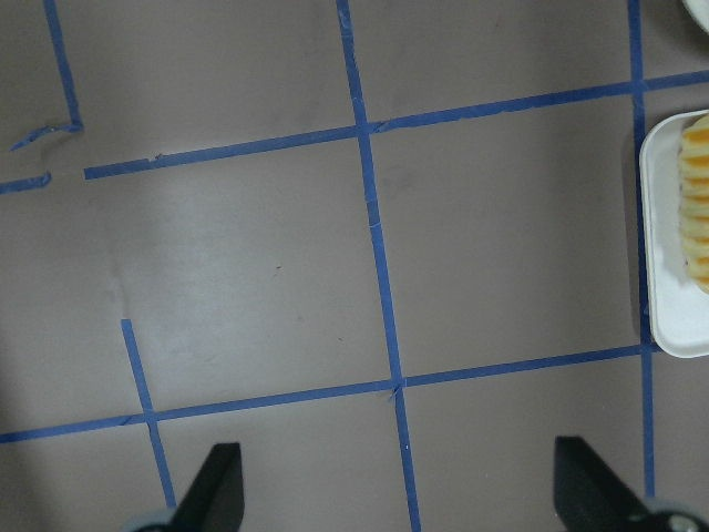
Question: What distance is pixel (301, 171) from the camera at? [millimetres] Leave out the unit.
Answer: 455

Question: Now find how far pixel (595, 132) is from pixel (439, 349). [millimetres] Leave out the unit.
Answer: 240

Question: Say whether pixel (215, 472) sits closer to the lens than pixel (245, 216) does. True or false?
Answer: True.

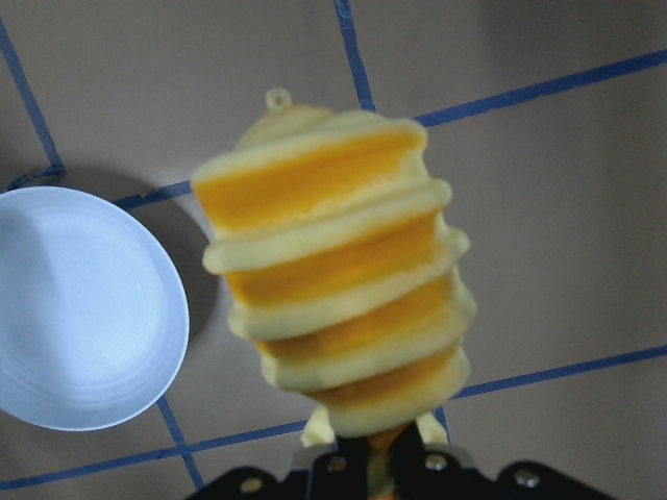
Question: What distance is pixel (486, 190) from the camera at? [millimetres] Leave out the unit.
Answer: 375

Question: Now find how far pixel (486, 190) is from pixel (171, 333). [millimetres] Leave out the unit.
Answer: 284

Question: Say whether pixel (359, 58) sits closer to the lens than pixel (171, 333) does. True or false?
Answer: True.

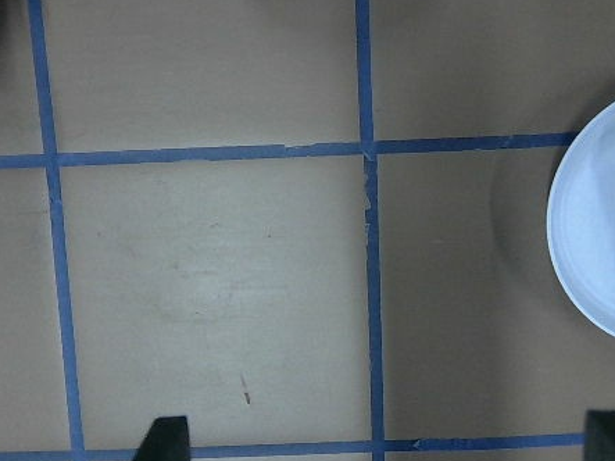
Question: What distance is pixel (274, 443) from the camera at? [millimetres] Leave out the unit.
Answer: 528

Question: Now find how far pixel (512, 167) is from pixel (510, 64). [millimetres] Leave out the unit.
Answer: 76

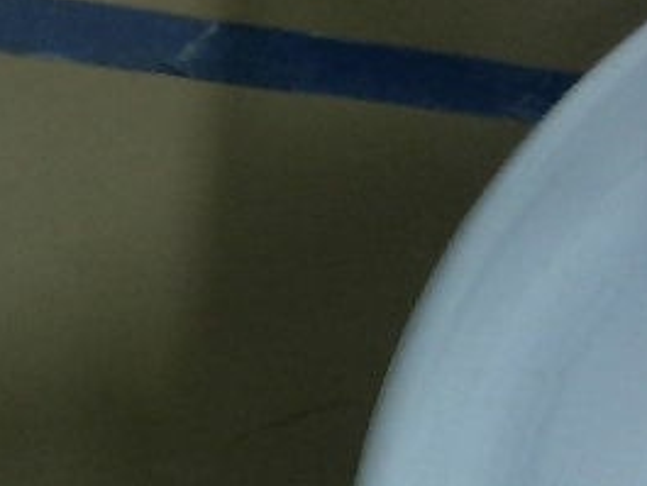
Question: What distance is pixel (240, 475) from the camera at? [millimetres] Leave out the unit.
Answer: 193

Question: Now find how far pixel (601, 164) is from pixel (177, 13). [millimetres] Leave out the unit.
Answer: 73

